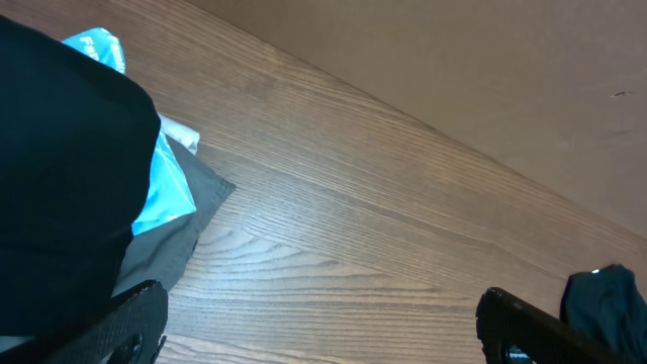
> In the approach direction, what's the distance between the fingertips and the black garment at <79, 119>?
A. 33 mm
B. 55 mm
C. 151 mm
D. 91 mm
C
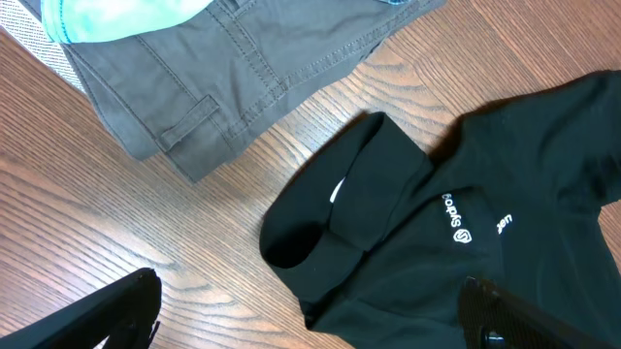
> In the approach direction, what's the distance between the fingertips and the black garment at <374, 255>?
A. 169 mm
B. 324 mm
A
